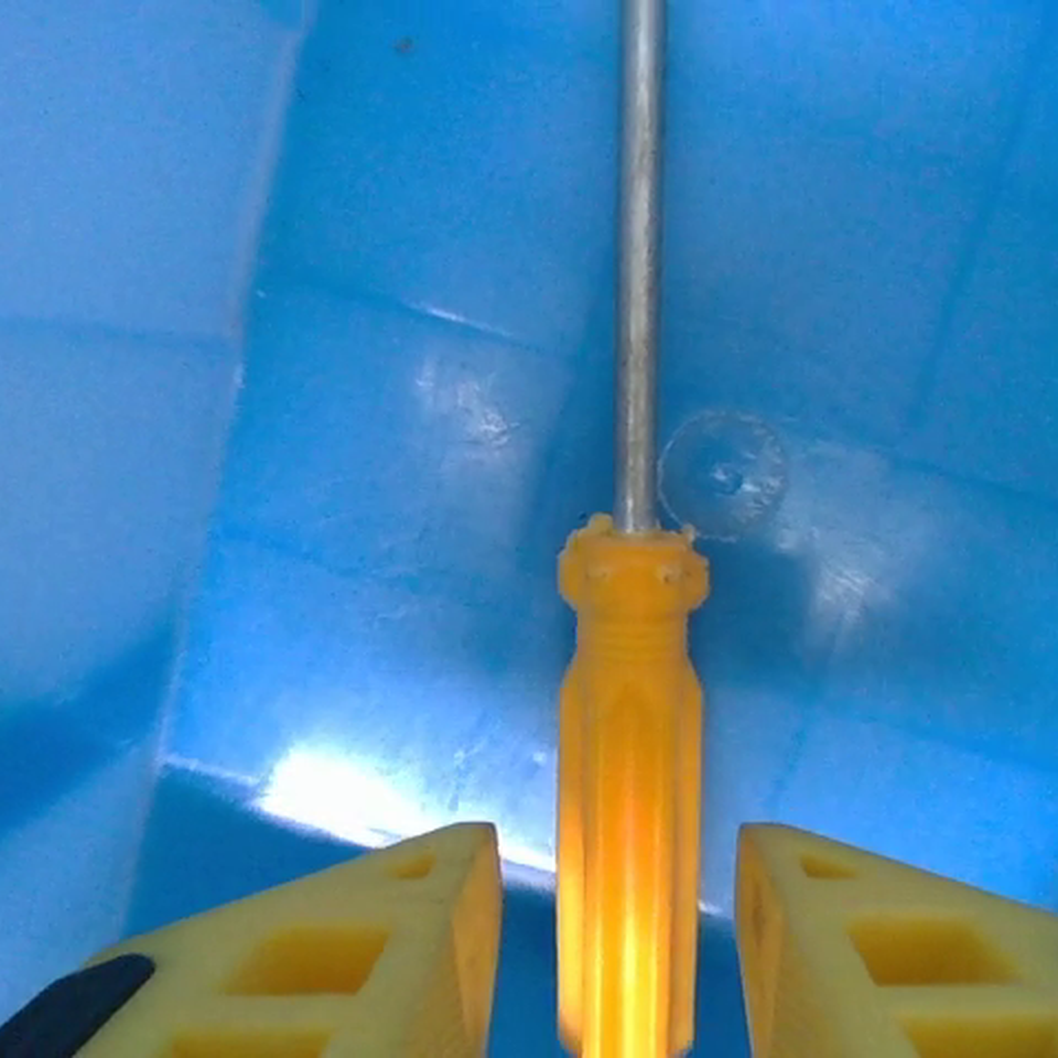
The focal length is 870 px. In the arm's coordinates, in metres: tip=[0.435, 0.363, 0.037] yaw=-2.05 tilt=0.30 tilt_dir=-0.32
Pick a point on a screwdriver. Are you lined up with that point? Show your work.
Screwdriver: pixel (629, 770)
Spot straight below the gripper: (621, 829)
Error right in the picture ≈ 0.001 m
Error up in the picture ≈ 0.007 m
Picture right, in the arm's axes = (cos(yaw), sin(yaw)) = (cos(-2.05), sin(-2.05)) = (-0.461, -0.887)
Picture up, in the arm's axes = (-sin(yaw), cos(yaw)) = (0.887, -0.461)
Move = error right × picture right + error up × picture up = 0.001 × (-0.461, -0.887) + 0.007 × (0.887, -0.461) = (0.006, -0.004) m
Goal = tip + move = (0.435, 0.363) + (0.006, -0.004) = (0.441, 0.359) m
Length of the move = √(0.006² + (-0.004)²) = 0.007 m
Lined up (within 0.02 m)? 0.007 < 0.02, so yes
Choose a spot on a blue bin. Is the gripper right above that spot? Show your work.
Blue bin: pixel (968, 331)
Spot straight below the gripper: (621, 829)
Error right in the picture ≈ 0.043 m
Error up in the picture ≈ 0.058 m
Picture right, in the arm's axes = (cos(yaw), sin(yaw)) = (cos(-2.05), sin(-2.05)) = (-0.461, -0.887)
Picture up, in the arm's axes = (-sin(yaw), cos(yaw)) = (0.887, -0.461)
Move = error right × picture right + error up × picture up = 0.043 × (-0.461, -0.887) + 0.058 × (0.887, -0.461) = (0.032, -0.065) m
Goal = tip + move = (0.435, 0.363) + (0.032, -0.065) = (0.467, 0.298) m
Length of the move = √(0.032² + (-0.065)²) = 0.072 m
Lined up (within 0.02 m)? 0.072 ≥ 0.02, so no
